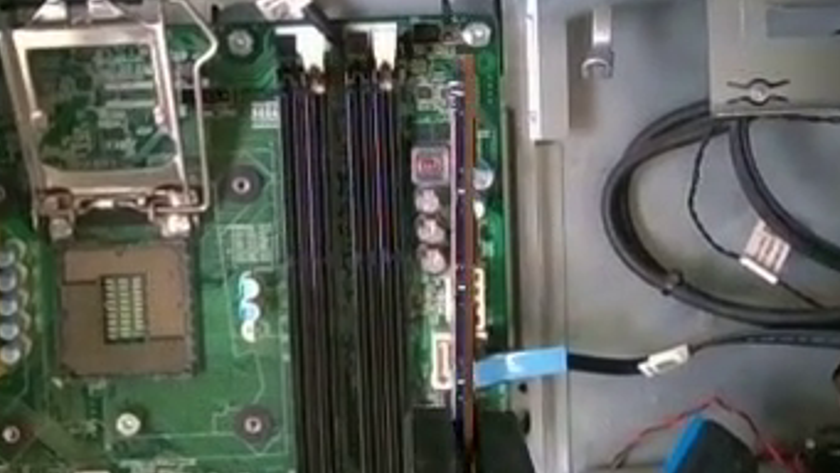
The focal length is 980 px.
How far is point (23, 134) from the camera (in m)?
0.281
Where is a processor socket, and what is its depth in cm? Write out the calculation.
Position in the image: (129, 304)
Endpoints: (60, 310), (190, 310)
Span in the image = 190 - 60 = 130 px
Physical span ~ 3.9 cm
Depth = focal length * physical span / span in the image = 980 * 3.9 / 130 = 29.4 cm
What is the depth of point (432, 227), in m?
0.287
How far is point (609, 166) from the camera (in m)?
0.314
